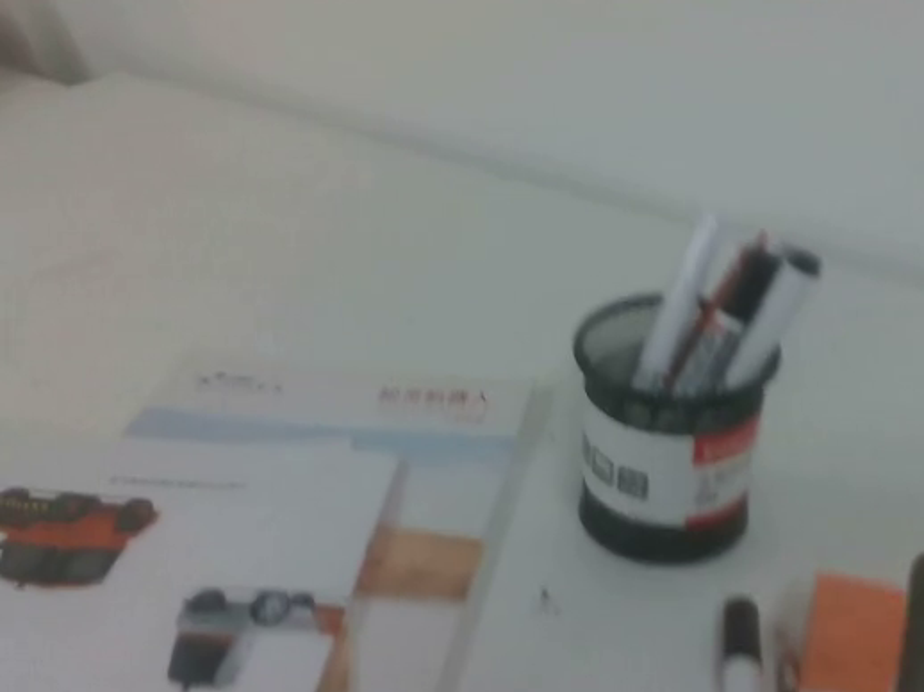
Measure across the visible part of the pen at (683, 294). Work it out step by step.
Physical span ≈ 7.8 cm
Edges: (644, 389), (715, 220)
Span in pixels = sqrt((715 - 644)^2 + (389 - 220)^2) = 183 px
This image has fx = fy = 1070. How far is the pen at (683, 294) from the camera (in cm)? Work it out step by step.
Distance = focal length * physical span / span in pixels = 1070 * 7.8 / 183 = 45.6 cm
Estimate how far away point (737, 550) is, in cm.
51.9
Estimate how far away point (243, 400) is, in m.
0.623
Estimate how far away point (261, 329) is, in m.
0.683
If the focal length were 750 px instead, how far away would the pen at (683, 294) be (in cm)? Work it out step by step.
Distance = focal length * physical span / span in pixels = 750 * 7.8 / 183 = 32.0 cm
